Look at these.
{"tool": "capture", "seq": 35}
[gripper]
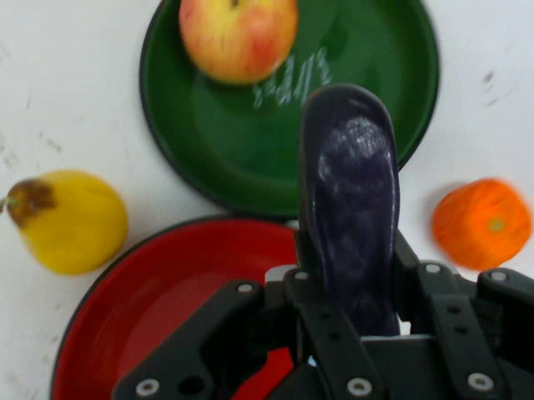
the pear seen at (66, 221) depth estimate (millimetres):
328
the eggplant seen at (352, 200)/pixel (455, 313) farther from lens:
eggplant seen at (352, 200)
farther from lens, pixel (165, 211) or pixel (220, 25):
pixel (165, 211)
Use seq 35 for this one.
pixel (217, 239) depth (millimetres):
365
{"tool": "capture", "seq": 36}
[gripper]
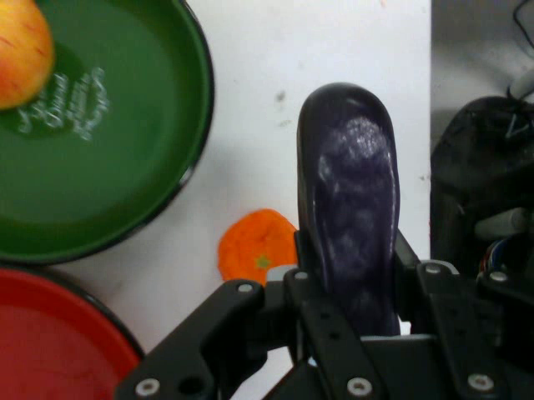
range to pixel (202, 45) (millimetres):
336
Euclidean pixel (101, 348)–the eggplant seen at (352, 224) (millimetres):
222
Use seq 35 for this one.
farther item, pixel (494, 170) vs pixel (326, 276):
pixel (494, 170)
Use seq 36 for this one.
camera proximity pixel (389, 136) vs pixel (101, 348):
pixel (389, 136)
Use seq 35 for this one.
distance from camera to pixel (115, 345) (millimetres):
373
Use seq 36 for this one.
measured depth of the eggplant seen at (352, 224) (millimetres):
170
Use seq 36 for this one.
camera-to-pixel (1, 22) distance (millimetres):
295
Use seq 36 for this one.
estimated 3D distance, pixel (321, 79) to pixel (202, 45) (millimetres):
88
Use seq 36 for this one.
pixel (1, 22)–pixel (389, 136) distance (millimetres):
244
